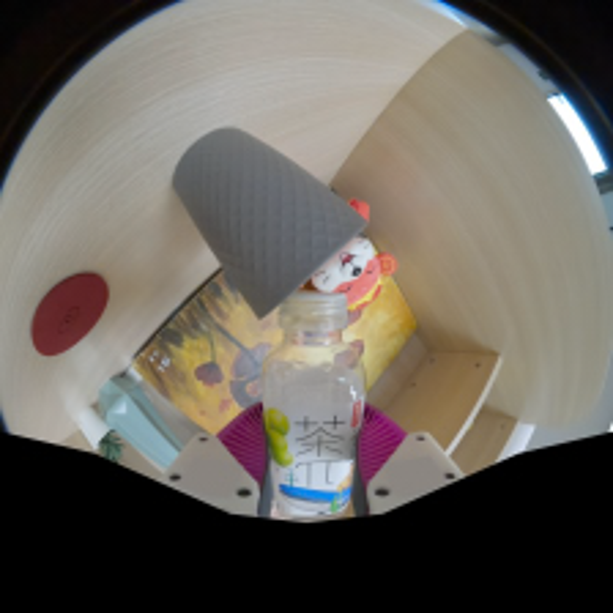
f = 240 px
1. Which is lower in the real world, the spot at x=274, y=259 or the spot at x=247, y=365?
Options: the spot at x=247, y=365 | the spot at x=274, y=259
the spot at x=274, y=259
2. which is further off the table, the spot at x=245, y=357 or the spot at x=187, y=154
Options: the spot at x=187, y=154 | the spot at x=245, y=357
the spot at x=245, y=357
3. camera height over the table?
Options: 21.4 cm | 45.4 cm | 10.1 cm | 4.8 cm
10.1 cm
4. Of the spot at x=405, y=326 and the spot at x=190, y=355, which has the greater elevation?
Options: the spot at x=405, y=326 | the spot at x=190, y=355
the spot at x=405, y=326
